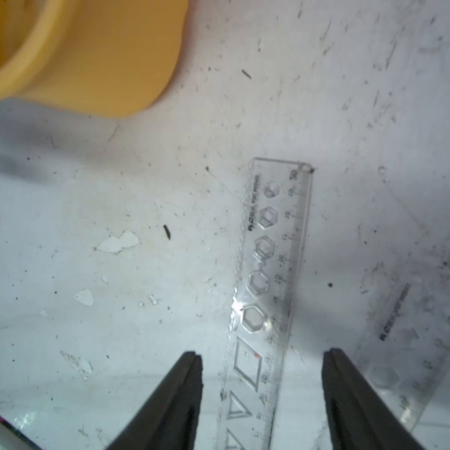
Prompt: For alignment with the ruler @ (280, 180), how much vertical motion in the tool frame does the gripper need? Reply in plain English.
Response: Target offset 4.9 cm up.

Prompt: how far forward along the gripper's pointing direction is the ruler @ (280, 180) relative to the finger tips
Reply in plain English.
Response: The ruler @ (280, 180): 5.7 cm.

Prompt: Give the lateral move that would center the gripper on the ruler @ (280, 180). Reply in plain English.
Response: 0.9 cm right to line up with the ruler @ (280, 180).

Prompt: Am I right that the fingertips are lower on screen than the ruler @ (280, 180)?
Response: Yes.

